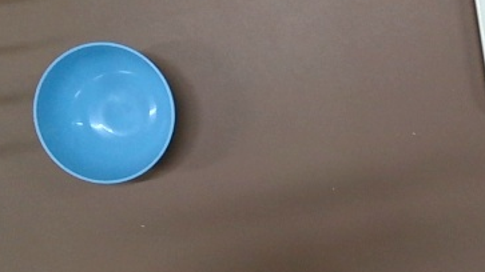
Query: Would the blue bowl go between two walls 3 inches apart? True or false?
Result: False
